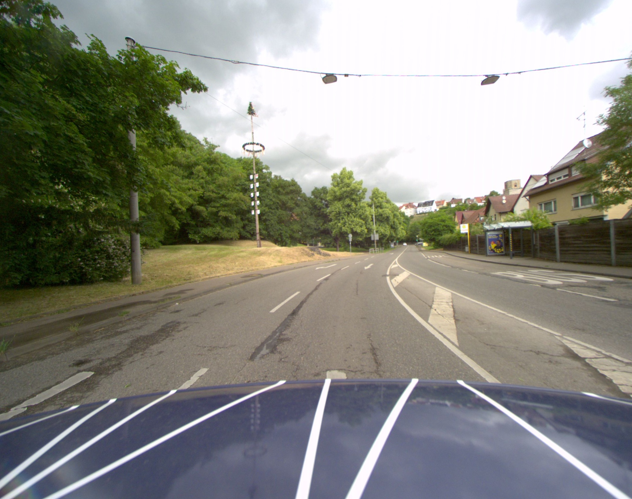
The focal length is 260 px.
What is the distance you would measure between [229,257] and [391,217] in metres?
44.1

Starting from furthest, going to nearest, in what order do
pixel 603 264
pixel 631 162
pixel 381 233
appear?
1. pixel 381 233
2. pixel 603 264
3. pixel 631 162

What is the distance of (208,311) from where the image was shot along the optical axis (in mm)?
7306

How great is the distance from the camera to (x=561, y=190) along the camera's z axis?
2496 centimetres

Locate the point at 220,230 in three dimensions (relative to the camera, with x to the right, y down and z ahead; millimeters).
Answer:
(-13937, -2805, 38803)

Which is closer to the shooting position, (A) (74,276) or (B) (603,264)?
(A) (74,276)

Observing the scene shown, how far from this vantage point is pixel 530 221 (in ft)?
61.0

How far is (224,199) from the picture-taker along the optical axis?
127ft

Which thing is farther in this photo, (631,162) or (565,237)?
(565,237)

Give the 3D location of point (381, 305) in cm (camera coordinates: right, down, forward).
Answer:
(187, 159, 726)

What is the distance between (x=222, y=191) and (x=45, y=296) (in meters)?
32.1

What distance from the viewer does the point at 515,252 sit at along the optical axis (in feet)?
64.9

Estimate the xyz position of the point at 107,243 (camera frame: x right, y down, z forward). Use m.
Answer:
(-8.54, -0.23, 11.04)

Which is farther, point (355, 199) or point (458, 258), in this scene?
point (355, 199)

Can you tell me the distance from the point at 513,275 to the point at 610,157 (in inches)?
251

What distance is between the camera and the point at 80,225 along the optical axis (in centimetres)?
765

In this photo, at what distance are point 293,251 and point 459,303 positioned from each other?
21893 mm

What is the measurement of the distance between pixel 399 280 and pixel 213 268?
11181mm

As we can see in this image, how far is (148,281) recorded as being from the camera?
12.0 meters

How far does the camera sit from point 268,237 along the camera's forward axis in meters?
50.8

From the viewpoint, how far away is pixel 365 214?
4302cm

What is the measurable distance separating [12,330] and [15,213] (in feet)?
9.43

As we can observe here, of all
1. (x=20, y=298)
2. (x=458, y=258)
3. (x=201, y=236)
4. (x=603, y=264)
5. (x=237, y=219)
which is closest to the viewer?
(x=20, y=298)
